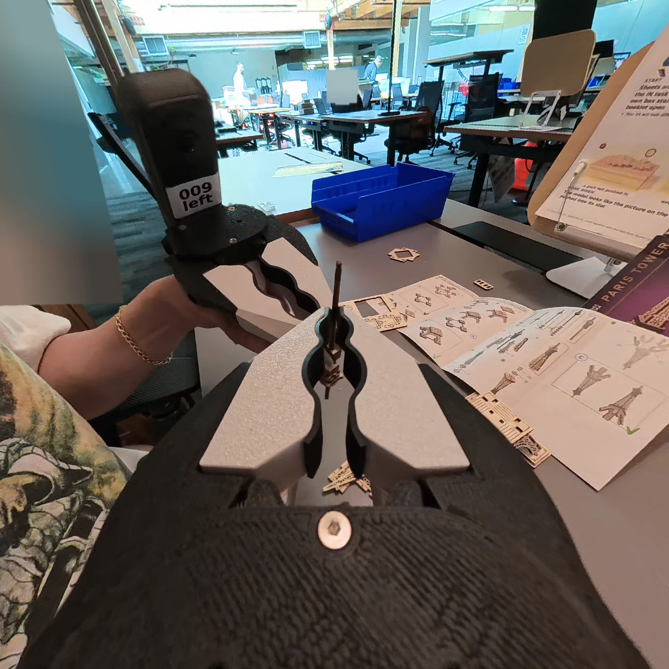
> How far away does pixel (467,289) sit from the point where this was shot in centimeters?
Close to 47.4 centimetres.
> Estimate how far from the lens pixel (623,245) is. (in centimeters)
I'd say 33.7 centimetres.
> Measure the straight-line distance from the open instruction booklet near (543,365) to pixel (148,11). (in centimeters)
Looks like 713.5 centimetres.
> Could you tell me how far apart pixel (432,364) and the blue bin near (380,202) really are in centimeters?
Around 40.9 centimetres, point to point.
> Pixel (66,389) is how far from pixel (623,245) in centimeters?
I get 63.0 centimetres.
> Pixel (467,289) to pixel (511,135), how far in centimeters?
Best guess: 177.9 centimetres.
> Is the blue bin near (380,202) less than 80 centimetres out from the lens?
yes
> Give the depth of the open instruction booklet near (543,365) relative to the camera. (in centimeters)
Around 30.2 centimetres.
